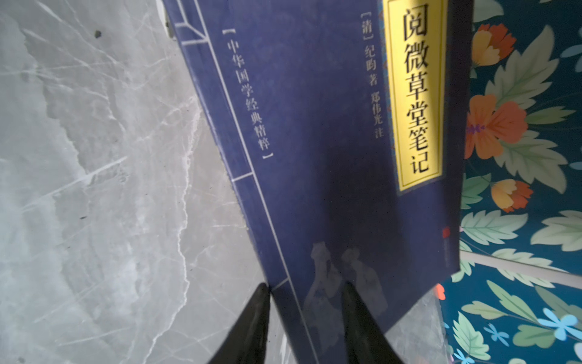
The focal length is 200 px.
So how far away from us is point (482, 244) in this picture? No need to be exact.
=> about 0.28 m
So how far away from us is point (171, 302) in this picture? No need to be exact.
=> about 0.14 m
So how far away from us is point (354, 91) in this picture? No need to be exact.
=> about 0.10 m
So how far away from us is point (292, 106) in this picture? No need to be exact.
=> about 0.09 m
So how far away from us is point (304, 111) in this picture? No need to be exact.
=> about 0.09 m
